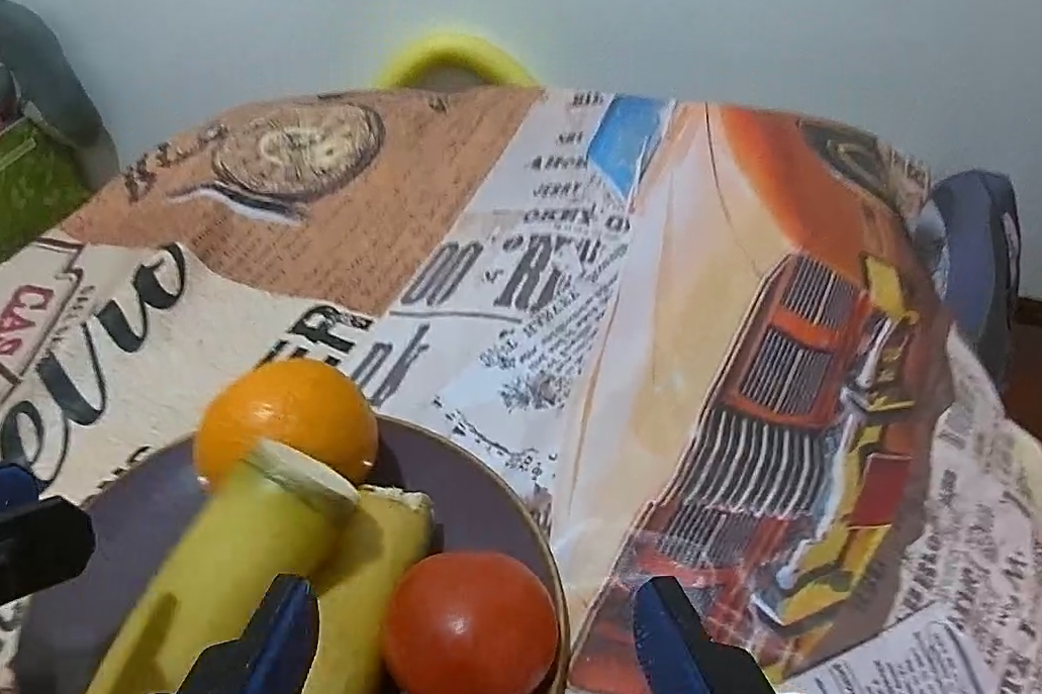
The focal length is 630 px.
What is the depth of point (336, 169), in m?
0.421
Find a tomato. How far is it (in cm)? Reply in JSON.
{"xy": [470, 636], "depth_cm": 15.8}
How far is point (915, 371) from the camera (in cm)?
25.7
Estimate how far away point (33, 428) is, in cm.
27.8
